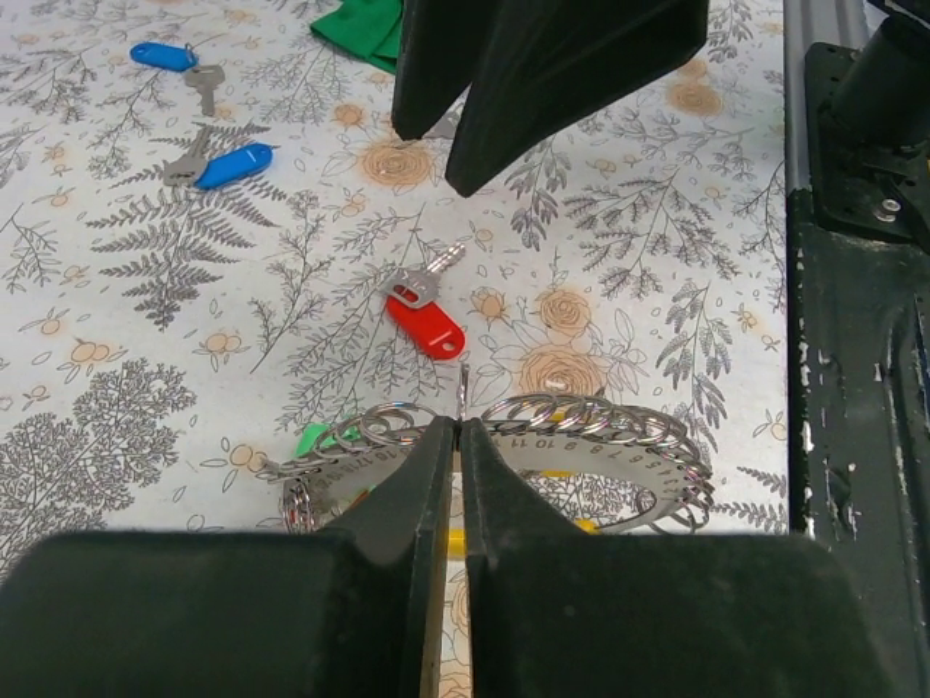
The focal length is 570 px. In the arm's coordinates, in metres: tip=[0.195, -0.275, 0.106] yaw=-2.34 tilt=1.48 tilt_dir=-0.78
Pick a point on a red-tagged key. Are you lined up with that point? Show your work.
Red-tagged key: pixel (430, 327)
Going straight down, the gripper lands at: (444, 536)
Offset right in the picture ≈ -0.008 m
Offset up in the picture ≈ 0.098 m
Picture right, in the arm's axes = (cos(yaw), sin(yaw)) = (cos(-2.34), sin(-2.34)) = (-0.696, -0.718)
Picture up, in the arm's axes = (-sin(yaw), cos(yaw)) = (0.718, -0.696)
Move = offset right × picture right + offset up × picture up = -0.008 × (-0.696, -0.718) + 0.098 × (0.718, -0.696) = (0.076, -0.062) m
New position = tip + move = (0.195, -0.275) + (0.076, -0.062) = (0.271, -0.337) m
Length of the move = √(0.076² + (-0.062)²) = 0.098 m
Lined up (within 0.02 m)? 0.098 ≥ 0.02, so no
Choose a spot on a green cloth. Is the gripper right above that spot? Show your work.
Green cloth: pixel (364, 28)
Going straight down, the gripper lands at: (444, 536)
Offset right in the picture ≈ -0.064 m
Offset up in the picture ≈ 0.345 m
Picture right, in the arm's axes = (cos(yaw), sin(yaw)) = (cos(-2.34), sin(-2.34)) = (-0.696, -0.718)
Picture up, in the arm's axes = (-sin(yaw), cos(yaw)) = (0.718, -0.696)
Move = offset right × picture right + offset up × picture up = -0.064 × (-0.696, -0.718) + 0.345 × (0.718, -0.696) = (0.292, -0.194) m
New position = tip + move = (0.195, -0.275) + (0.292, -0.194) = (0.487, -0.469) m
Length of the move = √(0.292² + (-0.194)²) = 0.351 m
Lined up (within 0.02 m)? 0.351 ≥ 0.02, so no
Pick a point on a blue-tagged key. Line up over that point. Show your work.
Blue-tagged key: pixel (247, 160)
Going straight down, the gripper lands at: (444, 536)
Offset right in the picture ≈ -0.118 m
Offset up in the picture ≈ 0.210 m
Picture right, in the arm's axes = (cos(yaw), sin(yaw)) = (cos(-2.34), sin(-2.34)) = (-0.696, -0.718)
Picture up, in the arm's axes = (-sin(yaw), cos(yaw)) = (0.718, -0.696)
Move = offset right × picture right + offset up × picture up = -0.118 × (-0.696, -0.718) + 0.210 × (0.718, -0.696) = (0.233, -0.061) m
New position = tip + move = (0.195, -0.275) + (0.233, -0.061) = (0.428, -0.336) m
Length of the move = √(0.233² + (-0.061)²) = 0.241 m
Lined up before the move (within 0.02 m)? 0.241 ≥ 0.02, so no
